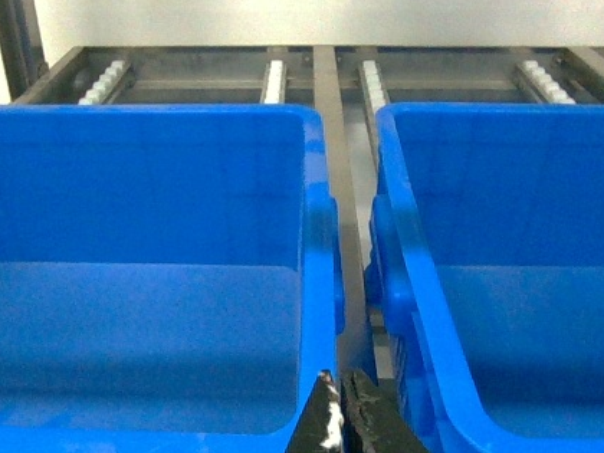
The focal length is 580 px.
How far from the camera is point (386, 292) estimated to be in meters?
0.321

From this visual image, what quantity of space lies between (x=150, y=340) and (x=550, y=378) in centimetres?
32.1

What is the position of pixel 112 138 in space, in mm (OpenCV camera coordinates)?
(-155, -71, 472)

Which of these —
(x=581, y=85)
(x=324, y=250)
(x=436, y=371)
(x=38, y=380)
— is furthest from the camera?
(x=581, y=85)

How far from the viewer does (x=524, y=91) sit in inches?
41.43

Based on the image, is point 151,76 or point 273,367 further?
point 151,76

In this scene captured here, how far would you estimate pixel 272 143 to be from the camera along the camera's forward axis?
1.545ft

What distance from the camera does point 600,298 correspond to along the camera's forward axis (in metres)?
0.522

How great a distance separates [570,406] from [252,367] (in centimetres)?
24.2

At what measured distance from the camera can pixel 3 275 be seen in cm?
52.9

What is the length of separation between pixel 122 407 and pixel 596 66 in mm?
933

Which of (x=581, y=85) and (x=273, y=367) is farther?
(x=581, y=85)

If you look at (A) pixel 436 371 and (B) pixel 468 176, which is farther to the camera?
(B) pixel 468 176

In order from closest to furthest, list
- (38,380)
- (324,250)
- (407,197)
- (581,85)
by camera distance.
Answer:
(324,250)
(407,197)
(38,380)
(581,85)

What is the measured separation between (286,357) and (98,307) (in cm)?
17.5

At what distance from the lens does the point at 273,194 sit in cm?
49.6

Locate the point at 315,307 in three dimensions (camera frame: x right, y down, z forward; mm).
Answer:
(6, 39, 273)

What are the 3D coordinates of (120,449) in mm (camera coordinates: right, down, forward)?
(-66, 81, 204)

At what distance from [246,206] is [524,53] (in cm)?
78.8

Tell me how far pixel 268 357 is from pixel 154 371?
9.0cm

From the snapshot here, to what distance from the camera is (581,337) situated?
19.13 inches

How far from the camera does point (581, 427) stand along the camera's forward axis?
0.415 m

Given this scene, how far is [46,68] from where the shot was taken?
37.37 inches
